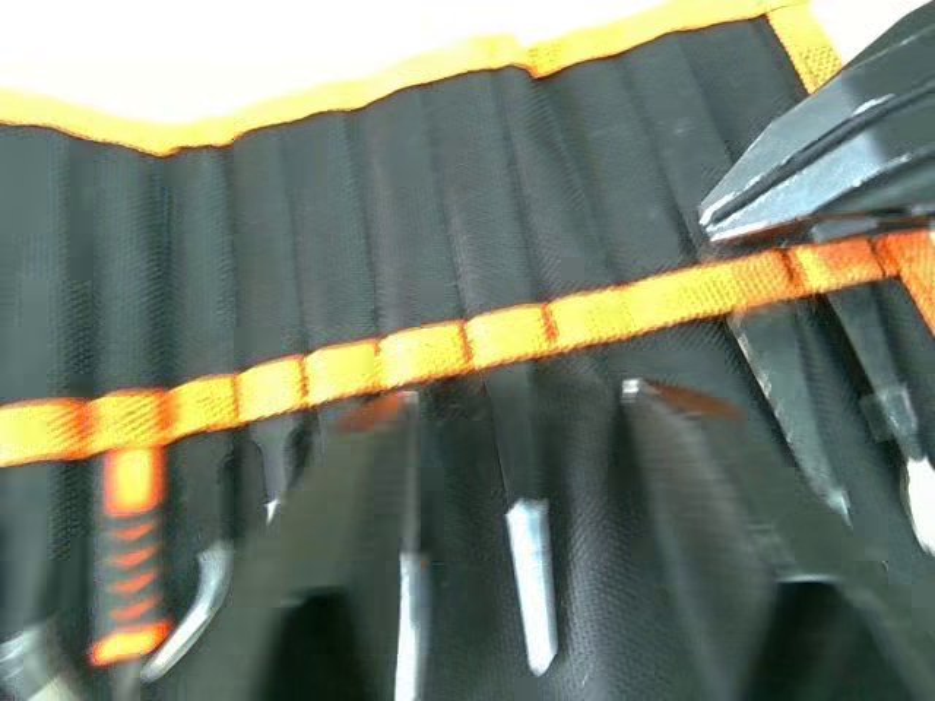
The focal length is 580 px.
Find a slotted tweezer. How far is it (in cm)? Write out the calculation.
Location: (529, 586)
Opposite edges: (506, 366), (543, 672)
Span in the image = sqrt((543 - 506)**2 + (672 - 366)**2) = 308 px
Actual span ~ 5.1 cm
Depth = focal length * actual span / span in the image = 580 * 5.1 / 308 = 9.6 cm
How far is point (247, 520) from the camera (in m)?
0.102
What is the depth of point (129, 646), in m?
0.099
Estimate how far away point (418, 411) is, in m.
0.100
